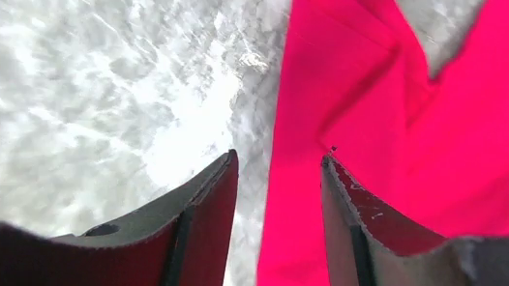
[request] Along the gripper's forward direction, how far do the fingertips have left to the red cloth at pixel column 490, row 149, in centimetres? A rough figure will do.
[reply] 4 centimetres
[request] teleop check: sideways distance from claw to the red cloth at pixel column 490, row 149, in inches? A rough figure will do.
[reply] 5 inches right
